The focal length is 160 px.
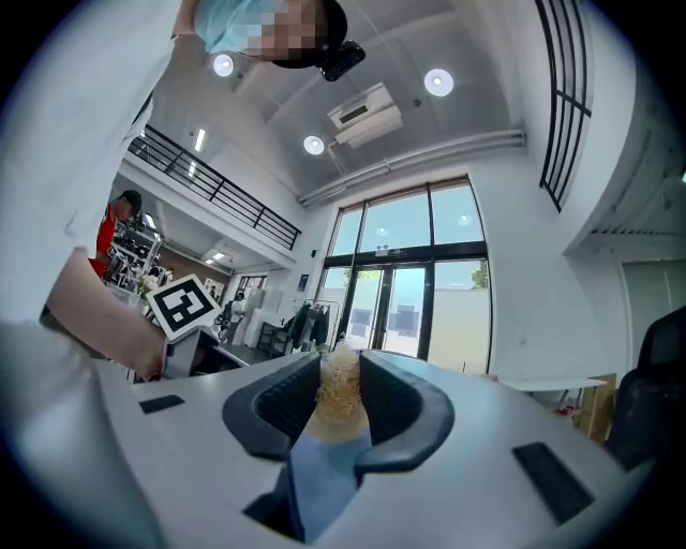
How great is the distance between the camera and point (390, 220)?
3.477 meters

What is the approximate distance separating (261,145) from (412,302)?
5.366m

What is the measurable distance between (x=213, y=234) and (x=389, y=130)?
5.171 meters

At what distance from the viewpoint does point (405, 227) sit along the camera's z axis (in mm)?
3160

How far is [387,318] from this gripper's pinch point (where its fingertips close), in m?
2.810

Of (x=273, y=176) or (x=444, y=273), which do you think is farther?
(x=273, y=176)

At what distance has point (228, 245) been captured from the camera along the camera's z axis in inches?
167.44

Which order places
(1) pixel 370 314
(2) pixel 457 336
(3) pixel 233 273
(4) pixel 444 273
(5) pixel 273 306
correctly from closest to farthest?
(2) pixel 457 336, (4) pixel 444 273, (1) pixel 370 314, (5) pixel 273 306, (3) pixel 233 273

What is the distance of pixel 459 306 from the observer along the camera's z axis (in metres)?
2.078

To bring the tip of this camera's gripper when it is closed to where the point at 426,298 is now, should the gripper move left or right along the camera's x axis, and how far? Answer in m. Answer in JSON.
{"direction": "right", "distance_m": 1.382}

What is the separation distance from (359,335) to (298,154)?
5040 mm

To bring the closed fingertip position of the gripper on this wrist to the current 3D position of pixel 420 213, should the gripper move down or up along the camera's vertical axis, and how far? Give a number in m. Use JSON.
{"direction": "up", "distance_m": 1.269}

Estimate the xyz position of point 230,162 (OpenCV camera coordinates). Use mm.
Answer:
(-2880, -2892, 3296)

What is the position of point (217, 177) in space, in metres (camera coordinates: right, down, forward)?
(-2.984, -2.296, 3.023)

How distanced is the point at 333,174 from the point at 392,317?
4.406m

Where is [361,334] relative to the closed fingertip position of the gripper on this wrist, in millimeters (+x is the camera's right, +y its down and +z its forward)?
(392, 1073, 2730)

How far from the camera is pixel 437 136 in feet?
9.435

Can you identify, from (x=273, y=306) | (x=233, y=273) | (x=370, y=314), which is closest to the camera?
(x=370, y=314)

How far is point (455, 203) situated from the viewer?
8.788 ft

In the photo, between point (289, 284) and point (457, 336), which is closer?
point (457, 336)

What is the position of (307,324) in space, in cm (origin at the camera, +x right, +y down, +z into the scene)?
(-65.9, 102.2, 306.7)

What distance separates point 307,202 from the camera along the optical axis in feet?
16.392

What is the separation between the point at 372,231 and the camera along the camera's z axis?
3672mm

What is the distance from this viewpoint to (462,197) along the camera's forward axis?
261.0cm

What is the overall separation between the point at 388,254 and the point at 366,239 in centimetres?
79.8

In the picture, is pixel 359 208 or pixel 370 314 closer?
pixel 370 314

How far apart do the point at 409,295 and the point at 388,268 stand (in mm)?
684
